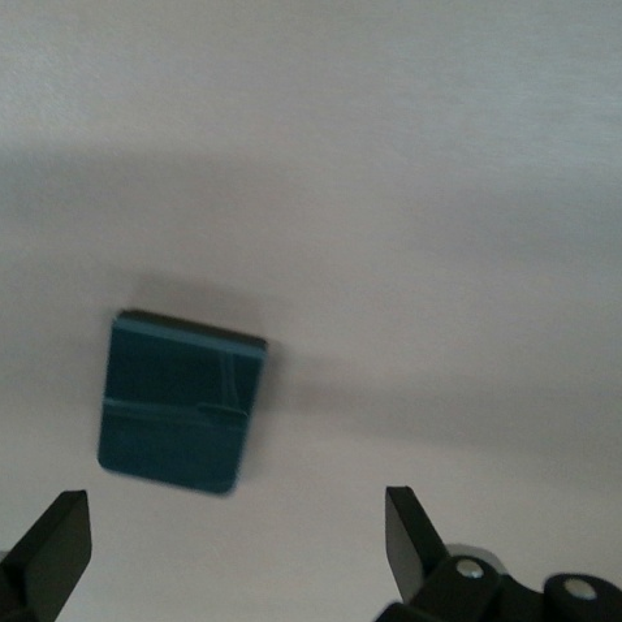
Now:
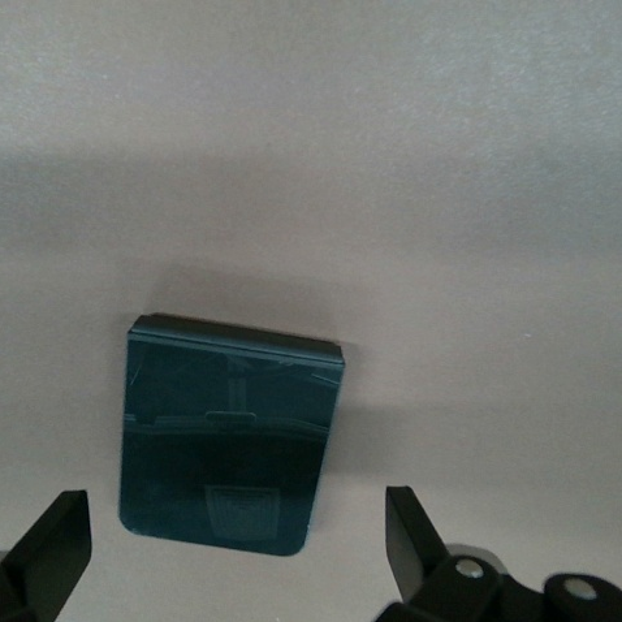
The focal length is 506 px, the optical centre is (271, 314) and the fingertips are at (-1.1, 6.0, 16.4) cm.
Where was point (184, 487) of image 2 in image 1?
[151, 441]
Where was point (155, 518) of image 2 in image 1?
[124, 461]
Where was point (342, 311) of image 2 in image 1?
[281, 316]
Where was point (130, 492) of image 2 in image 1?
[108, 443]
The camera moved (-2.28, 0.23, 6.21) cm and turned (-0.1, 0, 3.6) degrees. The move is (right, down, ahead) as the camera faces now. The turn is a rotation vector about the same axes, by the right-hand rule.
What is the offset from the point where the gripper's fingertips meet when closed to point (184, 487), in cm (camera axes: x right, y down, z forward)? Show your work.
Match in image 1: (151, 441)
Lens distortion: small
Without the rotation = (151, 441) rotated by (0.1, 0, -3.6) degrees = (159, 447)
Disparity in y = 447 − 487 = -40 px
Pixels from centre = 447 − 314 = 133 px
Depth = (focal length × move down − pixels from centre × move ahead) / disparity = (506 × 0.23 − 133 × 6.21) / (-40) = (116.38 − 825.93) / (-40) = -709.55 / (-40) = 17.7 cm
Right of the camera = (x − centre x) × depth / focal length = (184 − 271) × 17.7 / 506 = -3.0 cm
Down from the camera = (y − centre y) × depth / focal length = (487 − 314) × 17.7 / 506 = 6.1 cm
From the fingertips = (right, down, depth) − fingertips = (-3.0, 6.1, 17.7) − (-1.1, 6.0, 16.4) = (-1.9, 0.1, 1.3) cm
Between the fingers? maybe
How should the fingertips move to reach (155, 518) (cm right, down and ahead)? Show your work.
Match in image 1: (124, 461)
Lens distortion: small
Without the rotation = (124, 461) rotated by (0.1, 0, -3.6) degrees = (134, 469)
Disparity in y = 469 − 518 = -49 px
Pixels from centre = 469 − 314 = 155 px
Depth = (focal length × move down − pixels from centre × move ahead) / disparity = (506 × 0.23 − 155 × 6.21) / (-49) = (116.38 − 962.55) / (-49) = -846.17 / (-49) = 17.3 cm
Right of the camera = (x − centre x) × depth / focal length = (155 − 271) × 17.3 / 506 = -4.0 cm
Down from the camera = (y − centre y) × depth / focal length = (518 − 314) × 17.3 / 506 = 7.0 cm
From the fingertips = (right, down, depth) − fingertips = (-4.0, 7.0, 17.3) − (-1.1, 6.0, 16.4) = (-2.9, 1.0, 0.9) cm
Between the fingers? maybe
